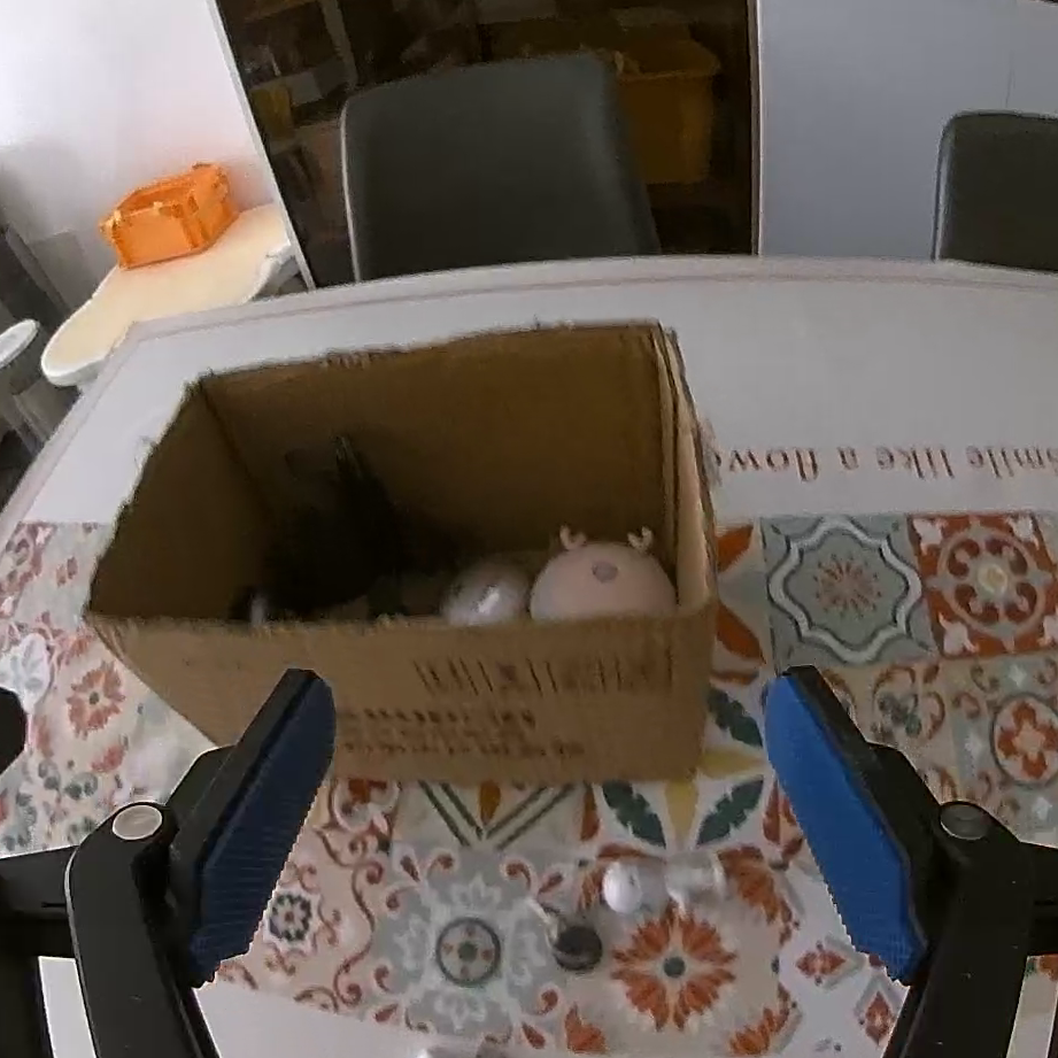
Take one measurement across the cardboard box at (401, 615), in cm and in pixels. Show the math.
True size ≈ 19.4 cm
Opposite edges: (390, 350), (409, 779)
Size in pixels = √((409 − 390)² + (779 − 350)²) = 429 px
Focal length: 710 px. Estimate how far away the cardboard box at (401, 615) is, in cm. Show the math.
Distance from the camera = focal length × true size / size in pixels = 710 × 19.4 / 429 = 32.1 cm
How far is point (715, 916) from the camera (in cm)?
26.3
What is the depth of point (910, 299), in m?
0.526
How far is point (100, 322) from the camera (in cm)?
127.5
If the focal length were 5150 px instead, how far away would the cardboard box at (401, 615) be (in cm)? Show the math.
Distance from the camera = focal length × true size / size in pixels = 5150 × 19.4 / 429 = 232.9 cm
